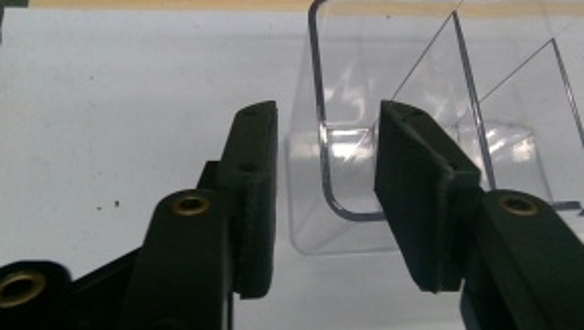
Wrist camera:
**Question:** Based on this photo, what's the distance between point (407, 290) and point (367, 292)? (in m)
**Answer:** About 0.018 meters.

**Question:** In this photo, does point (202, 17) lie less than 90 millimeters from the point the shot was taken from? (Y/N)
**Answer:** N.

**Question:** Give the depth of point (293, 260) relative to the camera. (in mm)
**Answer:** About 194 millimeters.

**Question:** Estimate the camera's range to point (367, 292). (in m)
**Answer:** About 0.193 meters.

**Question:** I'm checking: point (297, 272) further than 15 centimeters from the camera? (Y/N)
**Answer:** Y.

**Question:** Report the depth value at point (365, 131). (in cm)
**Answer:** About 21.3 centimeters.

